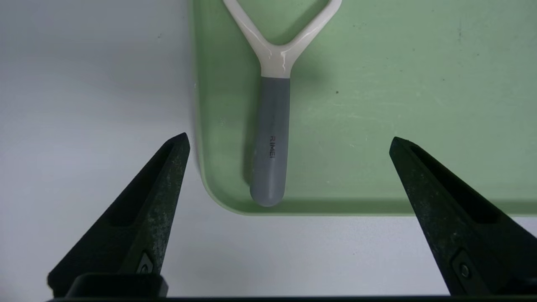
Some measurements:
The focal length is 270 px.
Measuring sideways from the green tray at <414, 70>, which edge of the frame, left or right, could a ruler reach only in the longest distance?
Answer:
Left.
If the photo were rotated 90 degrees clockwise, which would be further left: the grey handle or the peeler?
Answer:
The grey handle.
